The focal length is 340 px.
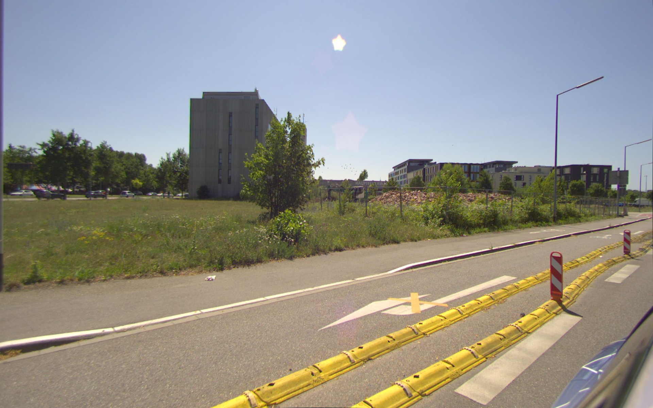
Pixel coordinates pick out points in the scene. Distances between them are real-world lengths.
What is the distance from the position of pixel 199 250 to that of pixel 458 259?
6.40 metres

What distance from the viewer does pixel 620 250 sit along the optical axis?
10743 millimetres

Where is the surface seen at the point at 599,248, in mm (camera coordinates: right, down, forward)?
(9305, 1543, 11324)

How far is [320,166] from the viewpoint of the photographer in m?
16.8

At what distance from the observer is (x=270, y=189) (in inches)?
655

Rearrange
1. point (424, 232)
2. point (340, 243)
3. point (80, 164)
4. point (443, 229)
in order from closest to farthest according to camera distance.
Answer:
point (340, 243) → point (424, 232) → point (443, 229) → point (80, 164)

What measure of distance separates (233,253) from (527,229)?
15514mm

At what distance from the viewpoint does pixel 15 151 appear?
239ft

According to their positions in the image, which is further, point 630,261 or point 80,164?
point 80,164

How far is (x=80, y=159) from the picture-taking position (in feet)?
172

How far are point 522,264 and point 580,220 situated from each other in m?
22.4

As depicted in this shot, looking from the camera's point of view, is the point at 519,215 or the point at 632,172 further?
the point at 632,172

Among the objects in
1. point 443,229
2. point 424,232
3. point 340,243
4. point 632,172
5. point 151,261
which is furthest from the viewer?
point 632,172

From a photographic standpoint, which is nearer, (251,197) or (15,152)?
(251,197)

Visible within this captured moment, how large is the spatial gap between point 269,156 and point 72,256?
392 inches

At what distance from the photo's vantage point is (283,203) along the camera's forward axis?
51.8 feet

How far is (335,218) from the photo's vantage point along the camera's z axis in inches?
788

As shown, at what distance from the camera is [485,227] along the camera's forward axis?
1551 centimetres

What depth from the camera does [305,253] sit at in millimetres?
8399

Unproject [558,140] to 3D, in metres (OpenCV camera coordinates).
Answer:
(15.38, -3.74, 21.94)

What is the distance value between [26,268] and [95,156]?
58.1 m

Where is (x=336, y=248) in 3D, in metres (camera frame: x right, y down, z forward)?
(0.38, 1.27, 9.29)

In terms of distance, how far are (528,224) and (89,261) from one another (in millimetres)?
20126
